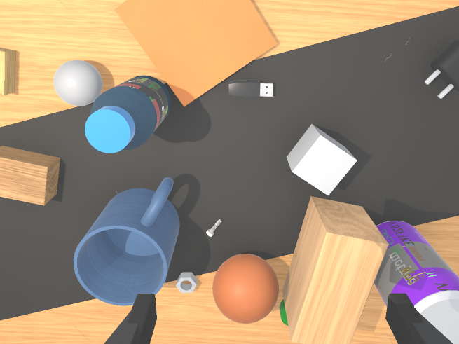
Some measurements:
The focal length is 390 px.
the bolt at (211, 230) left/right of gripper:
left
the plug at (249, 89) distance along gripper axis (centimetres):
25.0
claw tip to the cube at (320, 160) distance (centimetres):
22.8
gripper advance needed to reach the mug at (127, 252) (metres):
0.254
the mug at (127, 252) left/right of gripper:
left
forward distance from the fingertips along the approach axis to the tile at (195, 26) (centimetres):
25.2
